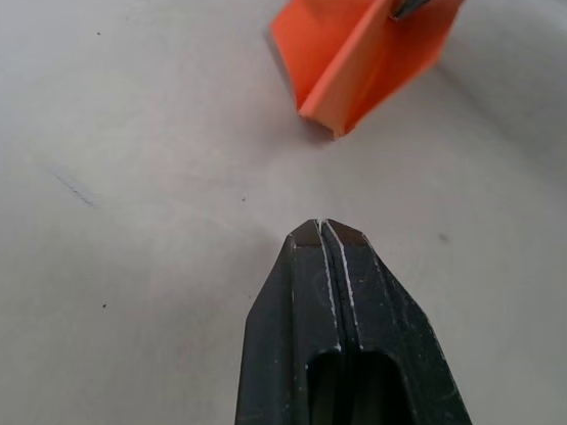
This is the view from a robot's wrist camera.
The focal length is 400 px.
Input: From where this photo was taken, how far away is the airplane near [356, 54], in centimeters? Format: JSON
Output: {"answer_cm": 14.2}
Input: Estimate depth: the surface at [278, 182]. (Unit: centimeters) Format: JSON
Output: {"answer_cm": 12.8}
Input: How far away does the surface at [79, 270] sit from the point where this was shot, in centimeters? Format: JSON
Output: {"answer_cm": 10.4}
